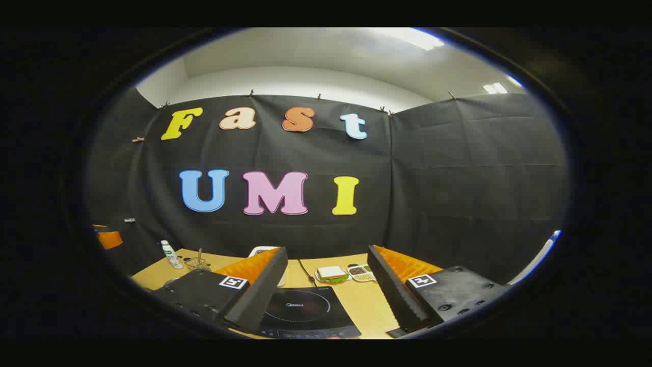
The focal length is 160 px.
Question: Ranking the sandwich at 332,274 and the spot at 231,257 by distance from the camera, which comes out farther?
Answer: spot at 231,257

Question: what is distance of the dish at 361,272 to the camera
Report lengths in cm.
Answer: 61.5

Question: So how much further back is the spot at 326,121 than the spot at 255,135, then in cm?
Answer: 11.6

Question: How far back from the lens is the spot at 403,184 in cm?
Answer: 86.6

